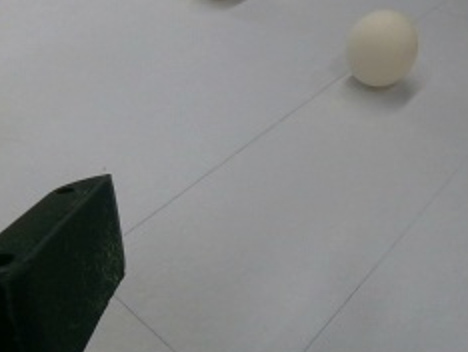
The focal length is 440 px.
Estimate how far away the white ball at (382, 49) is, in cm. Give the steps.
Real size ~ 3.7 cm
Edge pixels: (347, 49), (417, 49)
Size in the image = 417 - 347 = 70 px
Depth = focal length * real size / size in the image = 440 * 3.7 / 70 = 23.3 cm
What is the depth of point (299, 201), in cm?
19.5
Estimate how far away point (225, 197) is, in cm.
19.7
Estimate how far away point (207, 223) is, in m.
0.19
